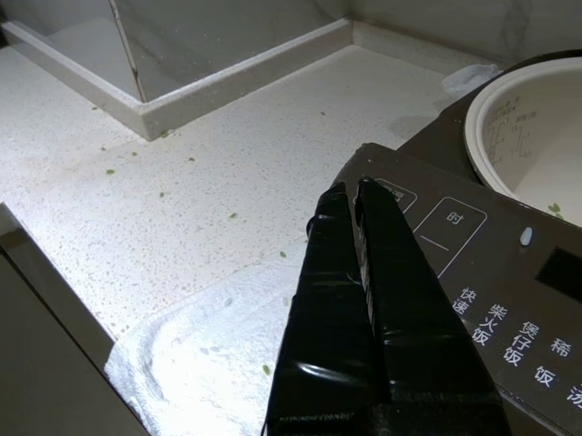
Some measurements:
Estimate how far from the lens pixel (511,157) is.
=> Approx. 12.3 inches.
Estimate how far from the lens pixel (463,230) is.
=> Approx. 6.1 inches.
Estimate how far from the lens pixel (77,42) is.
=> Approx. 24.3 inches.
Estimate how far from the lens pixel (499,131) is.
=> Approx. 11.4 inches.
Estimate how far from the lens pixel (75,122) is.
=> Approx. 24.6 inches.
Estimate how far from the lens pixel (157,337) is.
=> Approx. 14.0 inches.
